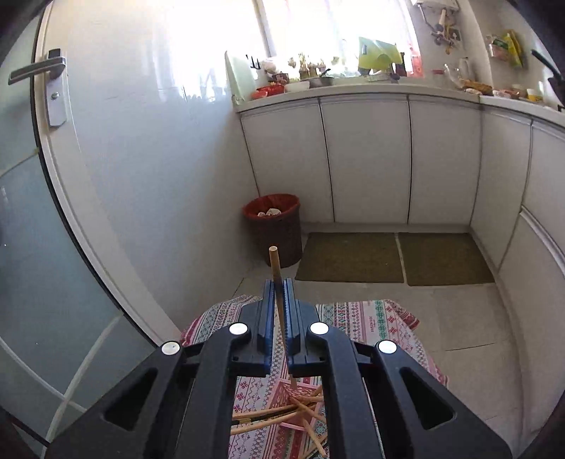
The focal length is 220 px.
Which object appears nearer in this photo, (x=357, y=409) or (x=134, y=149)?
(x=357, y=409)

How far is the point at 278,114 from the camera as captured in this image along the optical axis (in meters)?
0.908

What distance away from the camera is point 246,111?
3.077ft

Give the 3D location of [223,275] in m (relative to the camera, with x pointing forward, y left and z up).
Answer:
(0.895, 0.233, -0.178)

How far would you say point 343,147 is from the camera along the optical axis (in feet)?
2.969

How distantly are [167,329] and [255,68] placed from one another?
1.424 meters

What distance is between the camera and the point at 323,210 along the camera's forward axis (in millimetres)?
1127

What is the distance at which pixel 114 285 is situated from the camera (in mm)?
334

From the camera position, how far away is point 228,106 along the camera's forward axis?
0.868m

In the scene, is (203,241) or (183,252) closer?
(183,252)

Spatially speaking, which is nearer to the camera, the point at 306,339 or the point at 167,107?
the point at 306,339

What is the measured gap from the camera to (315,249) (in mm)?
1130

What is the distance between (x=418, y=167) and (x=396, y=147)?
0.147 meters

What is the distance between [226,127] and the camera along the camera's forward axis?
2.876 ft

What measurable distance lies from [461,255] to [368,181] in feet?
2.070

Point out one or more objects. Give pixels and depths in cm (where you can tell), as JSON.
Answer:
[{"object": "wooden chopstick", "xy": [274, 265]}, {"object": "holder", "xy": [279, 395], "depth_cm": 26.8}, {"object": "glass door", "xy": [42, 247]}]

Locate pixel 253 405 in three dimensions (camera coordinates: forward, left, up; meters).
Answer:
(0.322, 0.048, -0.335)

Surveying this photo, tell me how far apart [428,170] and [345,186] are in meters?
0.431
